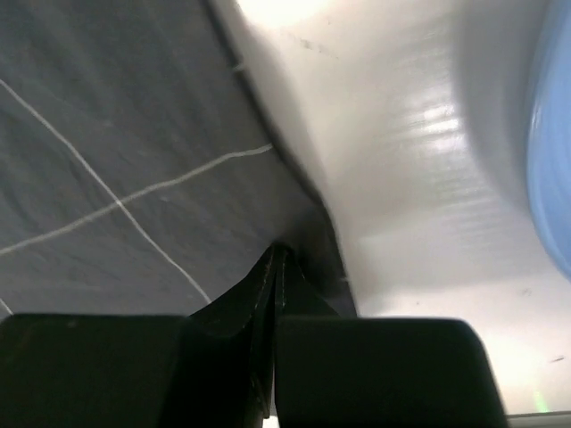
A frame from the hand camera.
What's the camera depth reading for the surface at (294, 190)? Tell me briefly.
Around 12.8 cm.

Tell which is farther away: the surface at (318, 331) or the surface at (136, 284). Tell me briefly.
The more distant is the surface at (136, 284).

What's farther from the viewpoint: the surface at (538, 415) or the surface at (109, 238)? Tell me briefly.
The surface at (538, 415) is farther.

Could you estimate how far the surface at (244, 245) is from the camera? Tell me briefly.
Approximately 14.7 cm.

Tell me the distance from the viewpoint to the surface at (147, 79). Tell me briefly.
I'd estimate 11.1 cm.

